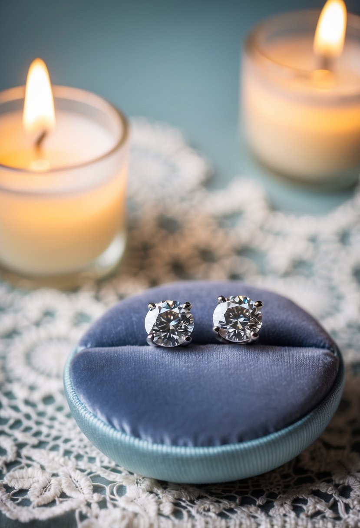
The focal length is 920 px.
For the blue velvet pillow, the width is 49 millimetres.
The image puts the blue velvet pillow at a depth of 165 millimetres.
